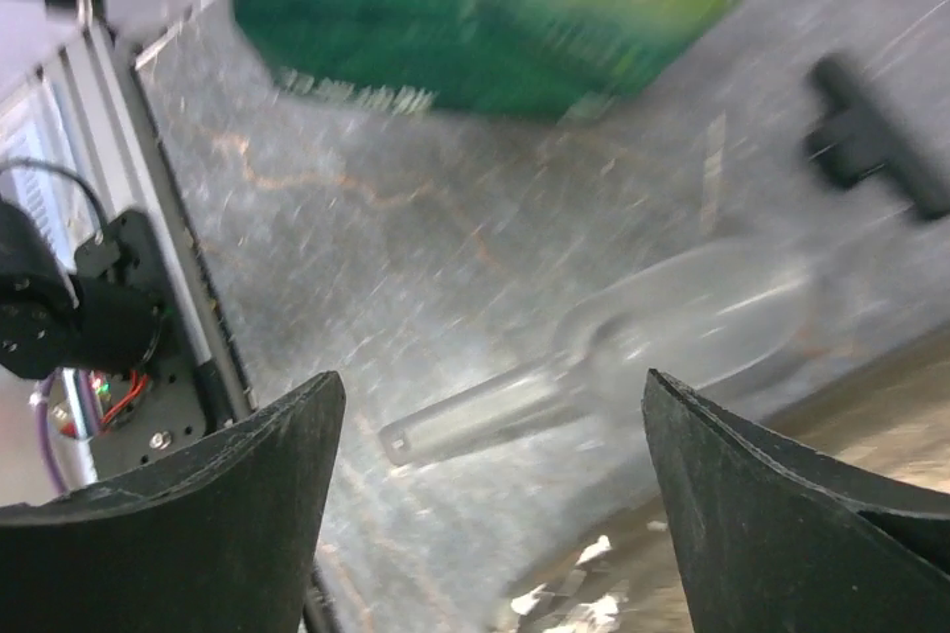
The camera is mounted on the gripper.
Which side of the black clip @ column 858, row 144 is the pale translucent scoop @ column 702, row 317 on in the image, left or right? Answer in JSON. -> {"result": "left"}
Would the green pouch @ column 519, row 58 be close enough for the gripper if its fingertips can move just 80 millimeters? Answer in JSON. -> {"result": false}
To head to the green pouch @ column 519, row 58, should the pale translucent scoop @ column 702, row 317 move down or up in the image? Answer in JSON. -> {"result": "up"}
In the image, should the pale translucent scoop @ column 702, row 317 move up or down to reach the black clip @ column 858, row 144? Answer in JSON. -> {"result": "up"}
